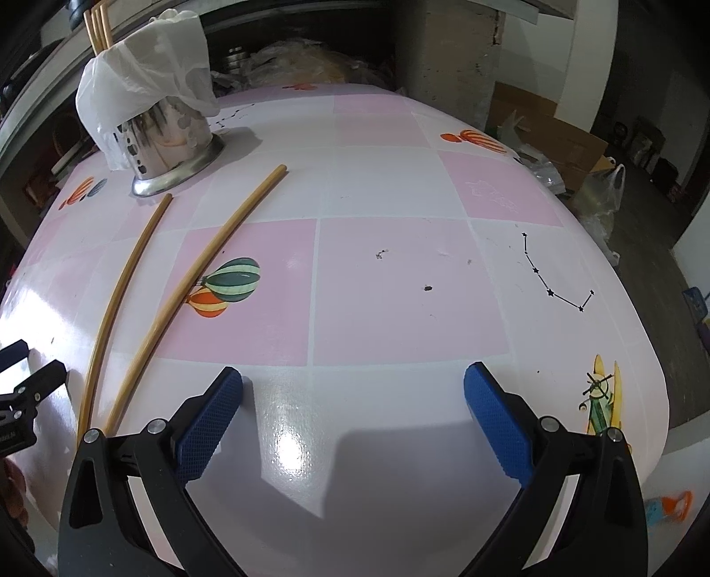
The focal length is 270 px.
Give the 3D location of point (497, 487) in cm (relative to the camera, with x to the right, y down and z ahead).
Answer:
(6.4, 8.5, 8.4)

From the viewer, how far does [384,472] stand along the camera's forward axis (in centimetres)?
9.3

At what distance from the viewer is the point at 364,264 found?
0.150 meters

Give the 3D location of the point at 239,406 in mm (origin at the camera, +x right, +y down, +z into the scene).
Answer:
(-51, 51, 108)

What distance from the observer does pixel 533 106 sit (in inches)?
27.17

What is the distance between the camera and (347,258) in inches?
6.00

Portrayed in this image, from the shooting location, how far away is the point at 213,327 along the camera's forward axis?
0.426 feet

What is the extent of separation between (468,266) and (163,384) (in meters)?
0.181

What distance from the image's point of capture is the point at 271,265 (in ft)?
0.496

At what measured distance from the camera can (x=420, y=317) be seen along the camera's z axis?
13.2cm

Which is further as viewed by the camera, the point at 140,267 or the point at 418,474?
the point at 140,267

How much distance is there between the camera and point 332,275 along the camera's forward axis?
0.147 metres

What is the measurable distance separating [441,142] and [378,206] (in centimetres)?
13.1

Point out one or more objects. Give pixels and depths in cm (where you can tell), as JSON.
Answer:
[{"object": "white plastic bag", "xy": [142, 89]}, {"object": "holder", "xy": [171, 142], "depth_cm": 18.4}]

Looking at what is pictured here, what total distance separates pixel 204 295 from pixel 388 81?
605 mm

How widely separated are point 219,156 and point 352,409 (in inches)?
10.40

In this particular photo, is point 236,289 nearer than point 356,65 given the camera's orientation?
Yes

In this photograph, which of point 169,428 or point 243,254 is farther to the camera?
point 243,254
